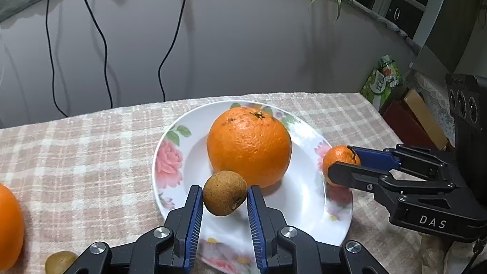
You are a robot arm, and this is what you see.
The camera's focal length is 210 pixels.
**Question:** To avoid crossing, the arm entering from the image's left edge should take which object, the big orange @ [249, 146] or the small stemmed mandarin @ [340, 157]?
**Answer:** the big orange

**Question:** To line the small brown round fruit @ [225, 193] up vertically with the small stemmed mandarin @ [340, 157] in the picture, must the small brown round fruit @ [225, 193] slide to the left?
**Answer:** no

